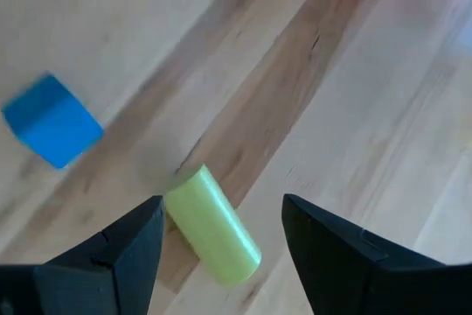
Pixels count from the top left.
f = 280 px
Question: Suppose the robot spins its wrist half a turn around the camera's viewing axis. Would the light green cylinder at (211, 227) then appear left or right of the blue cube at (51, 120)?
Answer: left

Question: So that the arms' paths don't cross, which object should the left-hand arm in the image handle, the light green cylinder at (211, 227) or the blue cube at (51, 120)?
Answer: the blue cube

